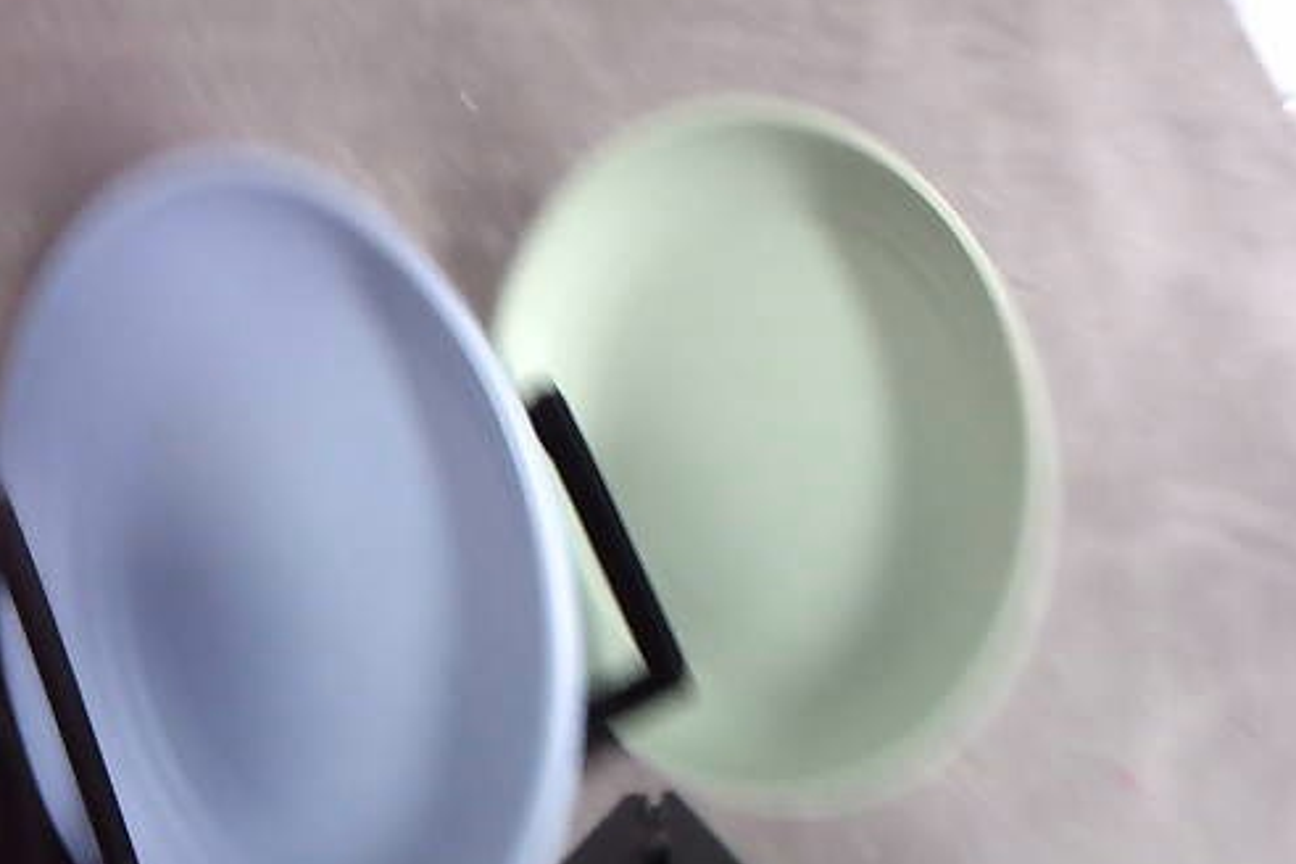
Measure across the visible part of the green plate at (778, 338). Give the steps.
Real span ~ 19.6 cm
Opposite edges: (690, 104), (897, 784)
Span in the image = sqrt((897 - 690)**2 + (784 - 104)**2) = 711 px
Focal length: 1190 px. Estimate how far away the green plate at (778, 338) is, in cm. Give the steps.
Depth = focal length * real span / span in the image = 1190 * 19.6 / 711 = 32.8 cm
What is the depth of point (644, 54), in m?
0.56
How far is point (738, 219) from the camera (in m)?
0.35
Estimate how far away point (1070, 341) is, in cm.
62.9
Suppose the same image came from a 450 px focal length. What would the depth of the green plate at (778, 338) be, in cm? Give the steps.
Depth = focal length * real span / span in the image = 450 * 19.6 / 711 = 12.4 cm
